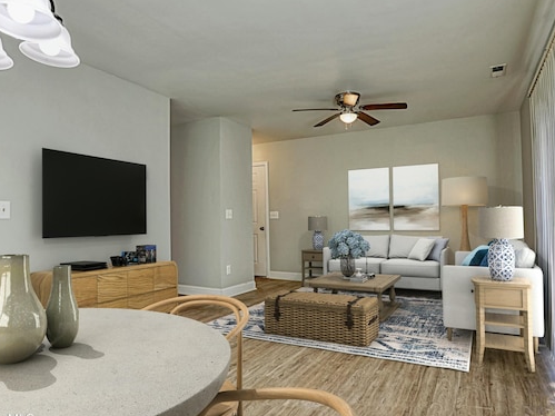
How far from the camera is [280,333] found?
3.71 meters

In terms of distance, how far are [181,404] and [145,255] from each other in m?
3.49

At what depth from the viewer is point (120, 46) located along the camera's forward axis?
339cm

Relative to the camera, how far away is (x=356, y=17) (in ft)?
9.48

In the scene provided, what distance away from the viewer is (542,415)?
2.13 metres

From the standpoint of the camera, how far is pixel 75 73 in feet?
12.3

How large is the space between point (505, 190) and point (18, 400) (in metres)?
6.13

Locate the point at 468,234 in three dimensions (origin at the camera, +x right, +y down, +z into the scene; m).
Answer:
(2.80, 0.38, 5.75)

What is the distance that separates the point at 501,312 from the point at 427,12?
240cm

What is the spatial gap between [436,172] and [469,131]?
755 millimetres

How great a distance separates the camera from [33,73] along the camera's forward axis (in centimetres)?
342

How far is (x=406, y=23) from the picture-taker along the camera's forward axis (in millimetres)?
2985

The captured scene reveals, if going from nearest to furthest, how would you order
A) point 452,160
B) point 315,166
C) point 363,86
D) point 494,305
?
point 494,305, point 363,86, point 452,160, point 315,166

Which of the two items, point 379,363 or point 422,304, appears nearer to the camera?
point 379,363

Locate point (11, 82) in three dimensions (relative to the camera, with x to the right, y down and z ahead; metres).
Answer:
(-2.11, -1.00, 3.25)

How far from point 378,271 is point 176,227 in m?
3.04

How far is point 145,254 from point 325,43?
104 inches

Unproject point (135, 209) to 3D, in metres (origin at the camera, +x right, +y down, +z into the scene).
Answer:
(-1.47, 0.02, 4.18)

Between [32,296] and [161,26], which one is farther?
[161,26]

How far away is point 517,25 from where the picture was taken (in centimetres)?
296

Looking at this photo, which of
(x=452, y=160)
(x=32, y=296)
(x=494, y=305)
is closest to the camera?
(x=32, y=296)

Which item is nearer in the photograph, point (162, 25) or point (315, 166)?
point (162, 25)

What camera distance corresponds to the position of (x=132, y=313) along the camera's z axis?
4.95ft
